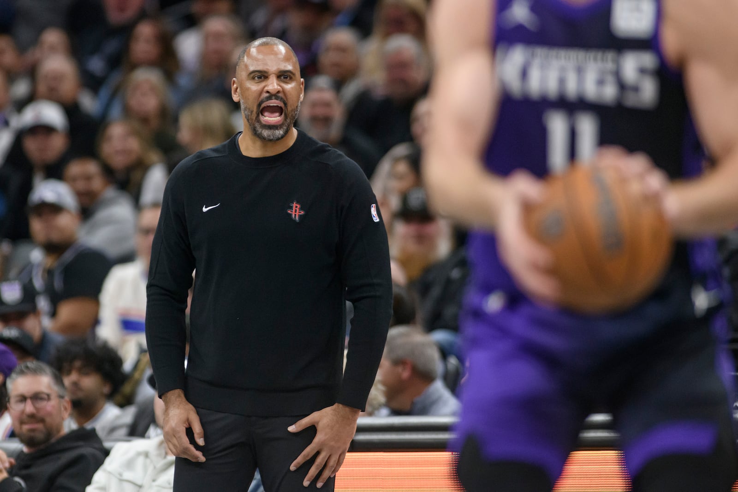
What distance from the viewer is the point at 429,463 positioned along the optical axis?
8445 mm

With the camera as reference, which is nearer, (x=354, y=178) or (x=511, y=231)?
(x=511, y=231)

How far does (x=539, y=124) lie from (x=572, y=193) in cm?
64

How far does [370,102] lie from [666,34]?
14.0 meters

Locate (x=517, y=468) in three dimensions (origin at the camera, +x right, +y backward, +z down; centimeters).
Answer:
(29, -402, 43)

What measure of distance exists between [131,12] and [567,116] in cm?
2022

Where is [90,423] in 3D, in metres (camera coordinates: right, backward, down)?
(-1.60, -11.92, 1.02)

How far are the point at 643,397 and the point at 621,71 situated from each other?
657 mm

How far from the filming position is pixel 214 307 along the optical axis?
7090 millimetres

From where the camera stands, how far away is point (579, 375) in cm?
417

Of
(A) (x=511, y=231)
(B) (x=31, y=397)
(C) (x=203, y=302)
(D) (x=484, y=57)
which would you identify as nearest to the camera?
(A) (x=511, y=231)

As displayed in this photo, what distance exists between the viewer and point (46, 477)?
970 centimetres

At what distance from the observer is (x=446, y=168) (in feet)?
13.5

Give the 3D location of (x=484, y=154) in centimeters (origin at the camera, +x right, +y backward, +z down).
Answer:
(24, -437, -19)

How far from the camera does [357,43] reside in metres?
20.3

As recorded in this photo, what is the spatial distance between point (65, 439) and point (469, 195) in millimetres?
6310

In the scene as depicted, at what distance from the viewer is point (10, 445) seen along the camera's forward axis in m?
10.3

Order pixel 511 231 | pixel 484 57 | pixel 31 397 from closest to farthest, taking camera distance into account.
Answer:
1. pixel 511 231
2. pixel 484 57
3. pixel 31 397

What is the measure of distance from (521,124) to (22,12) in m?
21.8

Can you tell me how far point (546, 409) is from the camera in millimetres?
4094

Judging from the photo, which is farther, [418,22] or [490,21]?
[418,22]

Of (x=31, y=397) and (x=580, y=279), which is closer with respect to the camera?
(x=580, y=279)

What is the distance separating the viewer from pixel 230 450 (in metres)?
7.04
